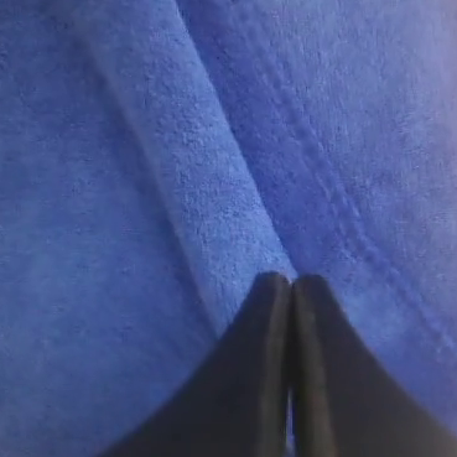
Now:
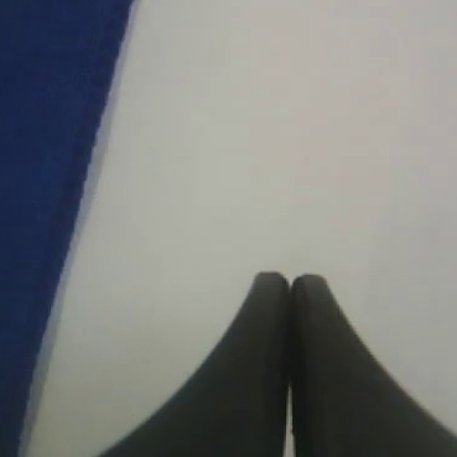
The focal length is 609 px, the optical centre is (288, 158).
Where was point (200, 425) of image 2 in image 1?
on the gripper
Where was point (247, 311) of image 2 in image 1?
on the gripper
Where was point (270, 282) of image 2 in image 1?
on the gripper
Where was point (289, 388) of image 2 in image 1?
on the gripper
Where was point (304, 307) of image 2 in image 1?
on the gripper
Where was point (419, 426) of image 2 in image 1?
on the gripper
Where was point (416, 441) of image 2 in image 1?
on the gripper
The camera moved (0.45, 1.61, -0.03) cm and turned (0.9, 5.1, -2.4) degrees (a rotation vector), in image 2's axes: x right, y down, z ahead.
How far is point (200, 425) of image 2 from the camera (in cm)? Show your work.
In image 1: it moves with the camera, so can't triangulate
Estimated depth ≈ 6.8 cm
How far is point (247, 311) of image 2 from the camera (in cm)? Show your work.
In image 1: it moves with the camera, so can't triangulate
Estimated depth ≈ 9.8 cm
